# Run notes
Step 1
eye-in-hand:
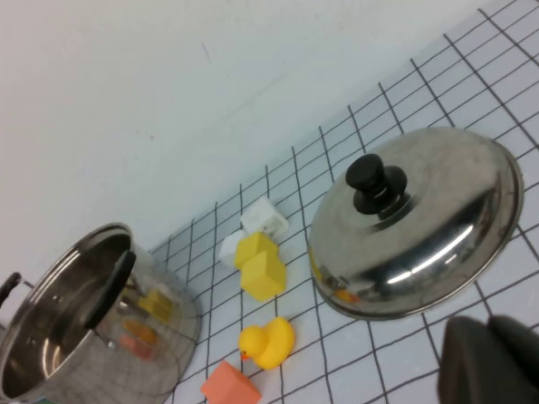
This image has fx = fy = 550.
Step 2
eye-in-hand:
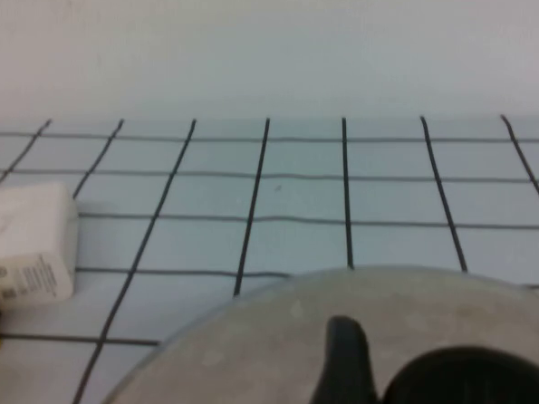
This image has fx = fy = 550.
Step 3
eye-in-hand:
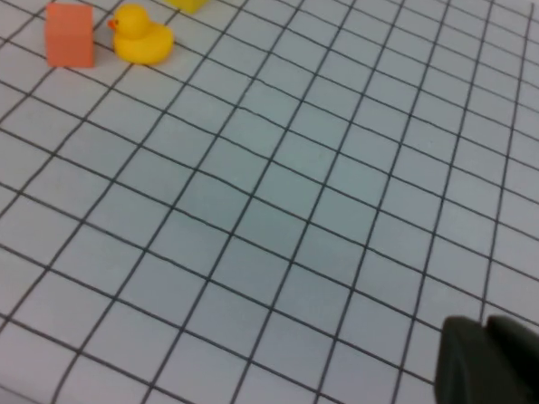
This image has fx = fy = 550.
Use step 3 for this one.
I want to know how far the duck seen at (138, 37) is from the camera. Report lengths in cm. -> I'd say 46.1 cm.
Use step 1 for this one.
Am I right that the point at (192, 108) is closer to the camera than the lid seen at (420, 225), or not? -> No
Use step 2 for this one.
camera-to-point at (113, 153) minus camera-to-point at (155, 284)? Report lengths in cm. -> The point at (113, 153) is 9.6 cm farther back.
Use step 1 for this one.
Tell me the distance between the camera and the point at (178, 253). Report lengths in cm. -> Estimated at 79.3 cm.
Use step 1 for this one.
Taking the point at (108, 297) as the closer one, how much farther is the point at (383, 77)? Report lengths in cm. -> The point at (383, 77) is farther by 20.4 cm.
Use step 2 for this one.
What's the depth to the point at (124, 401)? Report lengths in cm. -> That's 18.6 cm.
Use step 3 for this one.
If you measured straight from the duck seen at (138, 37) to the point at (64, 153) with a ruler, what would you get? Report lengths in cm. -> That's roughly 12.1 cm.
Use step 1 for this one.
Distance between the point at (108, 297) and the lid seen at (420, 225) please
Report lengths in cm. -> The distance is about 30.6 cm.
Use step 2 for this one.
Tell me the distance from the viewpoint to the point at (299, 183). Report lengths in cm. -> The depth is 30.5 cm.
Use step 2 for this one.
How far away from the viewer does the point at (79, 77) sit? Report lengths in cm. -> The depth is 36.6 cm.
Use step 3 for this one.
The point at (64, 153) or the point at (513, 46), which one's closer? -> The point at (64, 153).
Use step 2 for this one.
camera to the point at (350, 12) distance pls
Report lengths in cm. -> Depth: 33.5 cm.
